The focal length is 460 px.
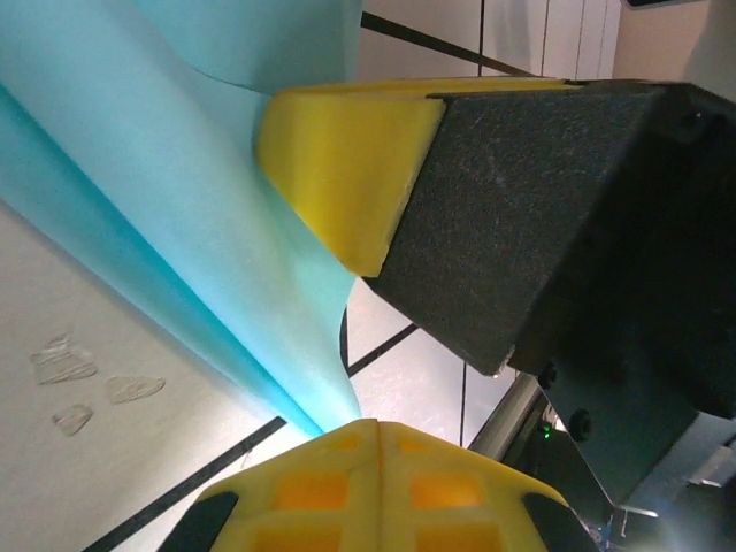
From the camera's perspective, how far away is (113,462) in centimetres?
8.1

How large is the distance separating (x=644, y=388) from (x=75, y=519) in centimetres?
10.3

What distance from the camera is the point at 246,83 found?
0.304 ft

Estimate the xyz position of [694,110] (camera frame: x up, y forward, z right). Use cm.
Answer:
(2.8, 7.5, 5.4)

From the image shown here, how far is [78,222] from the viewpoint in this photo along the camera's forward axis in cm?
7.0

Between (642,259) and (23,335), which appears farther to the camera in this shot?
(642,259)

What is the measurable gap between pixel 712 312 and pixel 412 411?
0.127m

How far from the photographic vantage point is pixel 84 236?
0.234 feet

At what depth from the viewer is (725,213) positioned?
0.077m

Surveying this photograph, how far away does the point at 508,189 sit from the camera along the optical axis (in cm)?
7.6

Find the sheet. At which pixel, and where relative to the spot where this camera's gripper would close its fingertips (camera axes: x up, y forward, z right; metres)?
(173, 196), offset (0.049, -0.011, -0.037)

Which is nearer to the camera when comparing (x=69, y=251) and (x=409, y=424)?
(x=69, y=251)

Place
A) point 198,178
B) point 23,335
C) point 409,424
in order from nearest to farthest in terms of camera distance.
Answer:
point 23,335
point 198,178
point 409,424

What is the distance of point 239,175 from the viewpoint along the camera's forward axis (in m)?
0.095

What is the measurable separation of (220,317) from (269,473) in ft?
0.123

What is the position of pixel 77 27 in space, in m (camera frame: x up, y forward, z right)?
(0.037, 0.066, -0.042)

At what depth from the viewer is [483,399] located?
0.884ft

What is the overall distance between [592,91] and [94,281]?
0.086m
